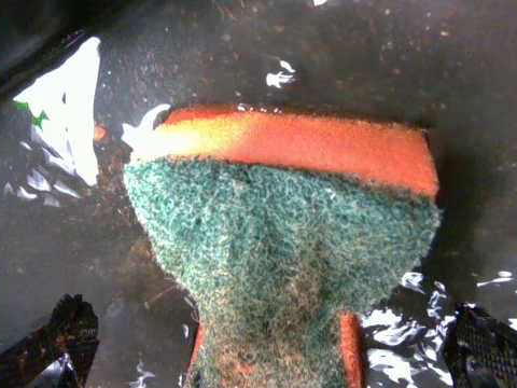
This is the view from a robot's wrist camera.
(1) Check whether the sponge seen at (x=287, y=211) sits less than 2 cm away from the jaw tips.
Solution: No
